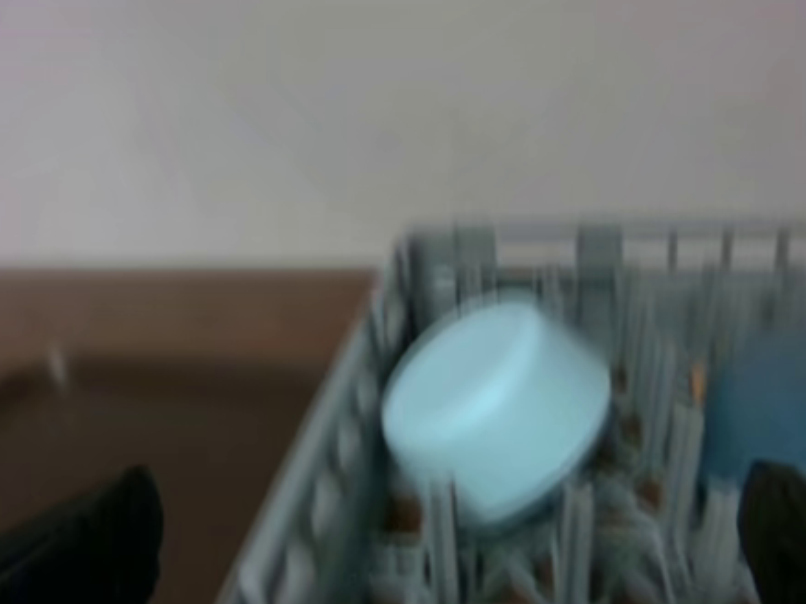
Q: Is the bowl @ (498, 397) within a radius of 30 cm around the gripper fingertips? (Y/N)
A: Y.
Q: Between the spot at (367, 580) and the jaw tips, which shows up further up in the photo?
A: The jaw tips.
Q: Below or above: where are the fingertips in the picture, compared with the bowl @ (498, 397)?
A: Below.
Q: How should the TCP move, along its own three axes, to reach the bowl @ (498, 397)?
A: Right: 2.5 cm; down: 7.2 cm; forward: 13.8 cm.
